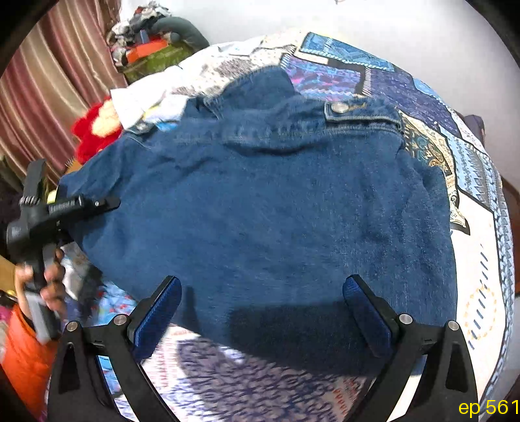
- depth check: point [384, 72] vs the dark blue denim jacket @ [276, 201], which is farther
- Seen from the camera, of point [384, 72] and the dark blue denim jacket @ [276, 201] the further one is point [384, 72].
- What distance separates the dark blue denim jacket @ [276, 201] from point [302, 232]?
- distance from the dark blue denim jacket @ [276, 201] to point [302, 232] is roughly 36 mm
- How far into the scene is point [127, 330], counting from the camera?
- Point [127, 330] appears at a camera distance of 58 mm.
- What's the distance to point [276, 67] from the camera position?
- The z-distance from the camera to point [276, 67] is 197 mm.
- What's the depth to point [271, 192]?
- The distance from the camera to point [271, 192] comes out to 175 mm.
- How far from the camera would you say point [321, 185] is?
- The depth of point [321, 185] is 164 mm.
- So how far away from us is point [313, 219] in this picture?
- The scene depth at point [313, 219] is 157 mm.
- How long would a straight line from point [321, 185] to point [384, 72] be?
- The distance of point [321, 185] from point [384, 72] is about 444 mm.
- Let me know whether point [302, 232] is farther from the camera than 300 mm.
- No
